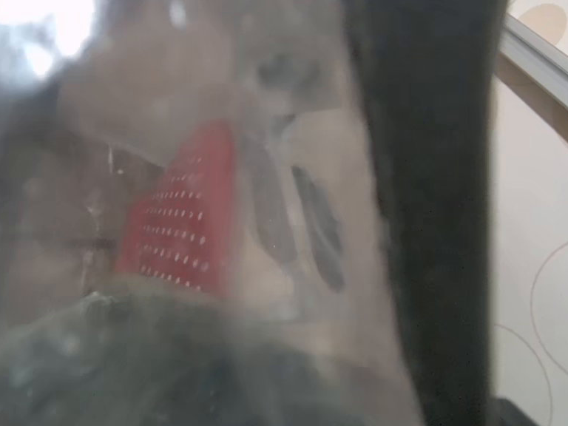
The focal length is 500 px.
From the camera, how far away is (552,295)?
42.3 centimetres

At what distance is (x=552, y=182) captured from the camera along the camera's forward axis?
445mm

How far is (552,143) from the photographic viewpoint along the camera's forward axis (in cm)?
45.3

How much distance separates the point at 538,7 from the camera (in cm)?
49.7

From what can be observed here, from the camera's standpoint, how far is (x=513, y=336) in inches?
17.25

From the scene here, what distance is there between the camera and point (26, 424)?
43mm
